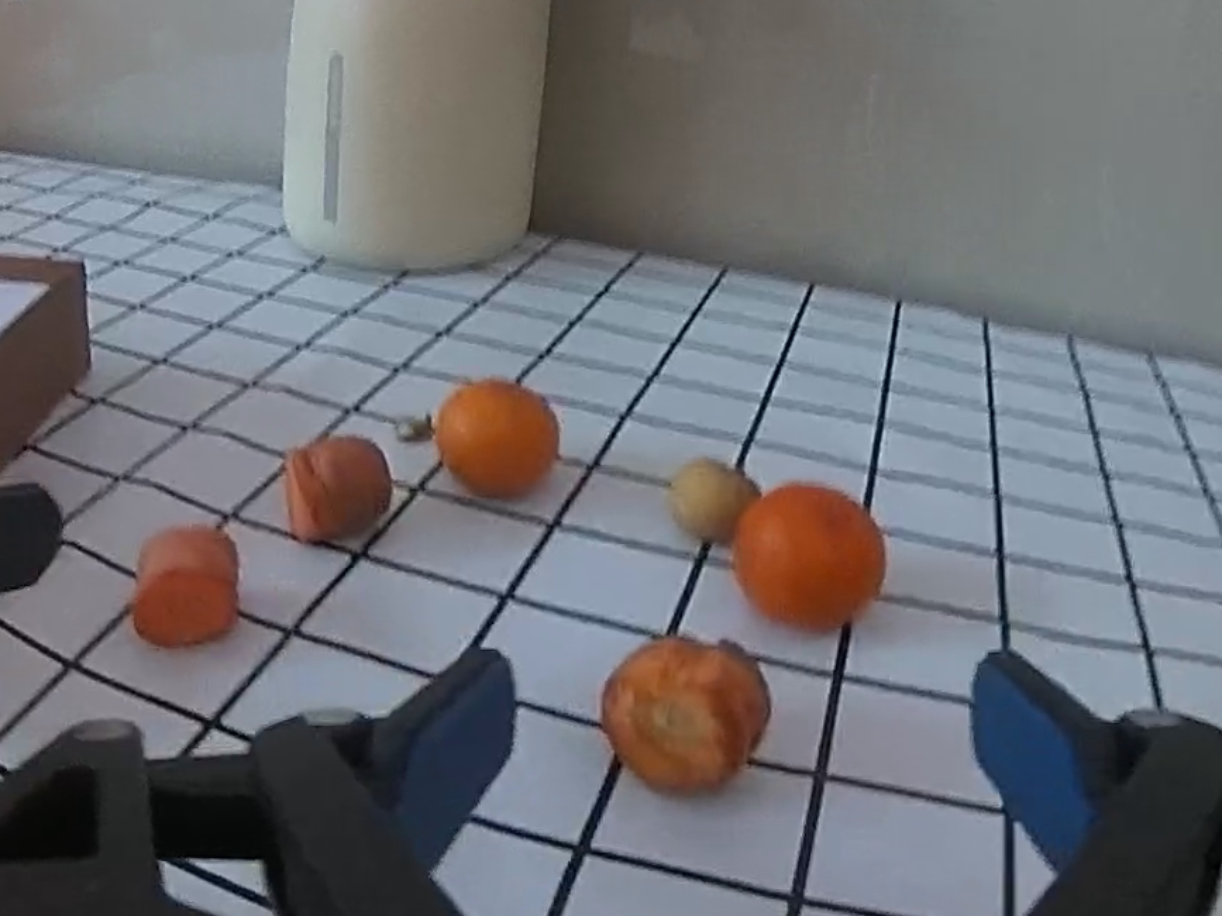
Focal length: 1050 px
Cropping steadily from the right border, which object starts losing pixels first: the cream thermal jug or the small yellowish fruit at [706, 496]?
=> the small yellowish fruit
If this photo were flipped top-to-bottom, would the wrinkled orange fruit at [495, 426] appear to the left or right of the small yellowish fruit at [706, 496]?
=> left
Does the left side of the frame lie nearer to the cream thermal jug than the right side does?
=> yes
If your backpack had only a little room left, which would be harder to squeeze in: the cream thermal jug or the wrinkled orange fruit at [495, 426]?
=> the cream thermal jug
